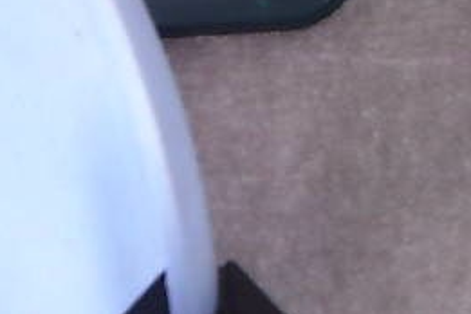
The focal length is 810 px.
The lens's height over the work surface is 9.7 inches.
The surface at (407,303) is 0.0 inches above the work surface.
